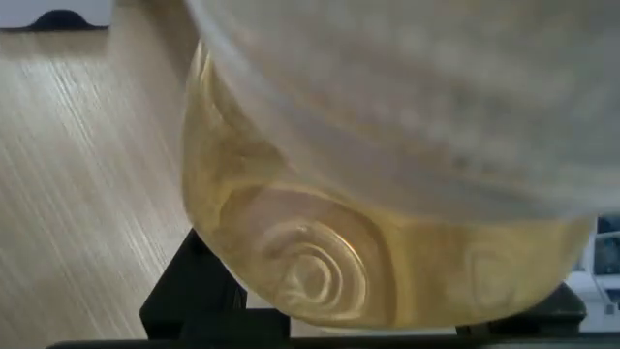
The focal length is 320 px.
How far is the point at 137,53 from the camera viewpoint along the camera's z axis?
401mm

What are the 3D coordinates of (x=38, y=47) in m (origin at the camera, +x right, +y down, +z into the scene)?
(-0.286, -0.132, 0.332)

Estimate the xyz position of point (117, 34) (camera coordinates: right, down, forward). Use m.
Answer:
(-0.239, -0.173, 0.392)

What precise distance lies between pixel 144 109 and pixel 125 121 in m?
0.029

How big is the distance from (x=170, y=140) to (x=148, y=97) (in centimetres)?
6.0

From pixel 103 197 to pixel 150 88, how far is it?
15.0 cm

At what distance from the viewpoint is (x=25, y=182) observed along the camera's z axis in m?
0.293

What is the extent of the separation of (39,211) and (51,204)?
1.1 cm

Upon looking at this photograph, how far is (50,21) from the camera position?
333 mm

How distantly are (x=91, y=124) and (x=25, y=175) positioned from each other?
0.258 feet

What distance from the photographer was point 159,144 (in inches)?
15.12

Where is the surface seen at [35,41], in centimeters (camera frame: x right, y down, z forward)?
(-29.0, -13.9, 33.2)

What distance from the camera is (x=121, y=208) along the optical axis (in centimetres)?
33.6

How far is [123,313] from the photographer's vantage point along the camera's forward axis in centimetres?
31.0

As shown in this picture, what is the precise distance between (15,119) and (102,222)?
0.125 meters

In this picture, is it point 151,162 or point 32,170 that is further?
point 151,162

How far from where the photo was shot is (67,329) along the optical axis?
0.281 metres

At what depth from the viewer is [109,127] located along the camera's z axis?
354 mm

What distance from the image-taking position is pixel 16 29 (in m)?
0.321

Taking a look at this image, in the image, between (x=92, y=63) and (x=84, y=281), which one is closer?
(x=84, y=281)
